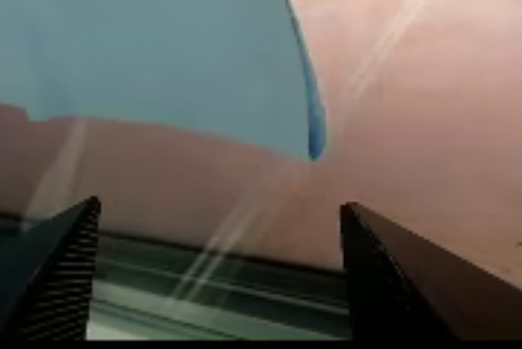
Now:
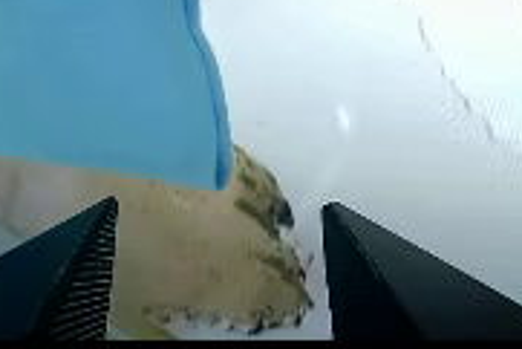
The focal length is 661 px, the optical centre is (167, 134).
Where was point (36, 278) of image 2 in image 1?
on the gripper
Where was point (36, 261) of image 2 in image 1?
on the gripper
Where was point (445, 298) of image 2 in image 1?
on the gripper
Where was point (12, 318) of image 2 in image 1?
on the gripper
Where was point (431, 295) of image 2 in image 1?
on the gripper
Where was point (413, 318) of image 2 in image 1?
on the gripper
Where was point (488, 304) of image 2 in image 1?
on the gripper
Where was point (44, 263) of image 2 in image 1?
on the gripper
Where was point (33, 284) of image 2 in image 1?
on the gripper
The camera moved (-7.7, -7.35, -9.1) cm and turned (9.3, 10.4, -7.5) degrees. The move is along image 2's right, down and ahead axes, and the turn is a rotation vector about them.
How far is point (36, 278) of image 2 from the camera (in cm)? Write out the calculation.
Match in image 1: it moves with the camera, so can't triangulate
Depth by eye ≈ 13.1 cm
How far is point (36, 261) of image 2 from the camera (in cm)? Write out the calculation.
Match in image 1: it moves with the camera, so can't triangulate
Depth by eye ≈ 13.6 cm
